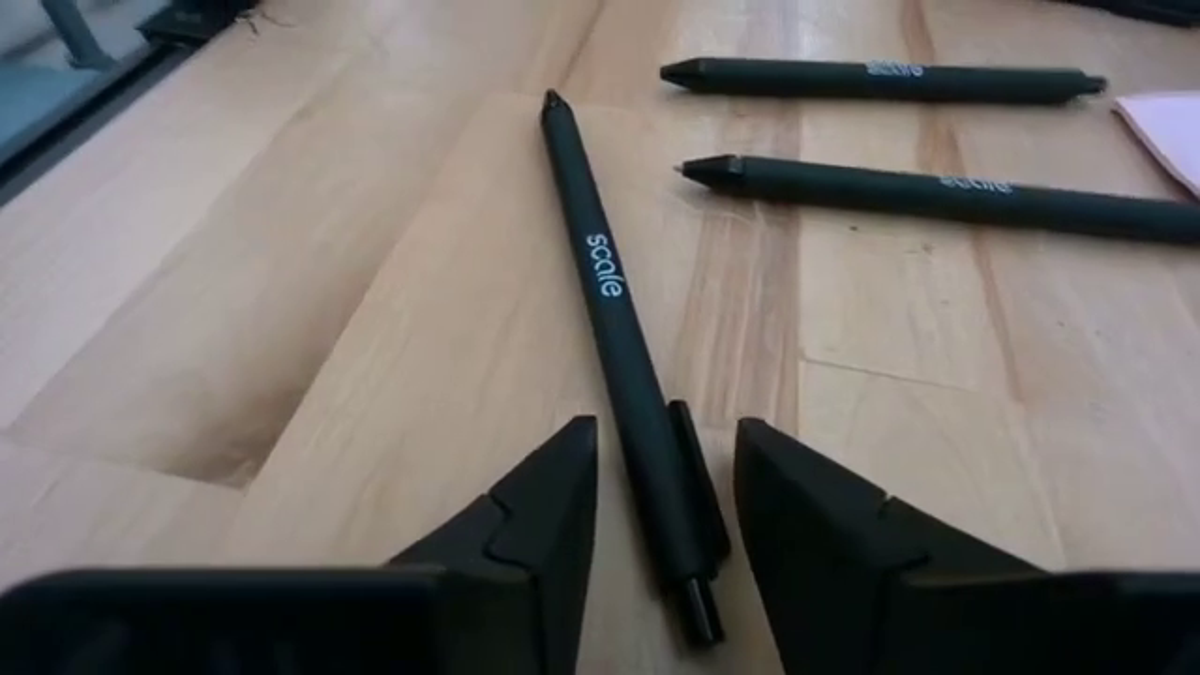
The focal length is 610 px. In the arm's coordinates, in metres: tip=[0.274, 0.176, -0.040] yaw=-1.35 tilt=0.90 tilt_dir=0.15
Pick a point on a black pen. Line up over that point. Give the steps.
Black pen: pixel (619, 327)
Going straight down, the gripper lands at: (659, 446)
Offset right in the image ~ -0.007 m
Offset up in the image ~ 0.026 m
Image right, in the arm's axes = (cos(yaw), sin(yaw)) = (cos(-1.35), sin(-1.35)) = (0.219, -0.976)
Image up, in the arm's axes = (-sin(yaw), cos(yaw)) = (0.976, 0.219)
Move = offset right * image right + offset up * image up = -0.007 * (0.219, -0.976) + 0.026 * (0.976, 0.219) = (0.024, 0.013) m
Target = tip + move = (0.274, 0.176) + (0.024, 0.013) = (0.298, 0.189) m
Length of the move = sqrt(0.024**2 + 0.013**2) = 0.027 m
Lined up before moving (within 0.02 m)? 0.027 >= 0.02, so no
